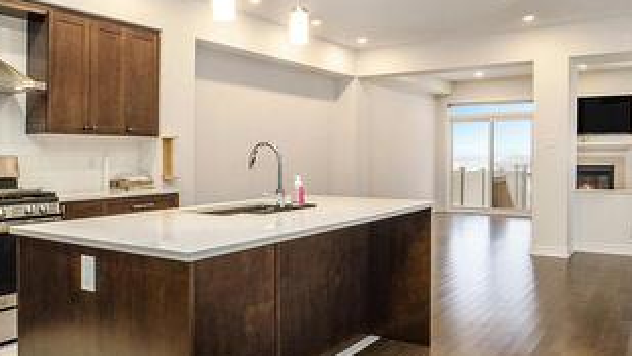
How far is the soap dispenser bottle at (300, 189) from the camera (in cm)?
323.6
